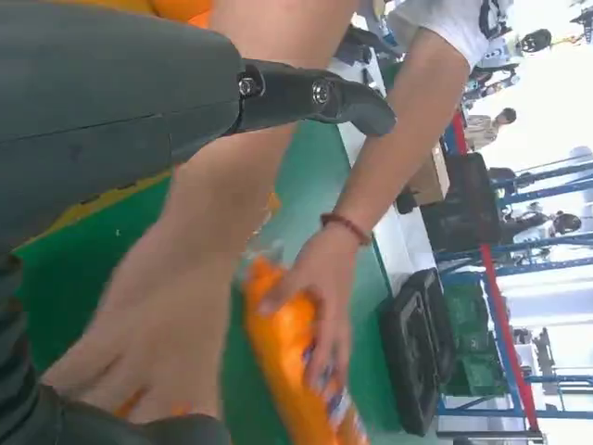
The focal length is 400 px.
**Question:** Taking 240 millimetres as the threshold, is the spot at (281, 250) beyond it from the camera? True or false?
**Answer:** true

**Question:** Check if the spot at (399, 355) is closer to camera than the spot at (321, 411). True or false?
**Answer:** false

**Question:** Next, the distance between the spot at (313, 428) and the spot at (399, 355).
**Answer:** 351 millimetres

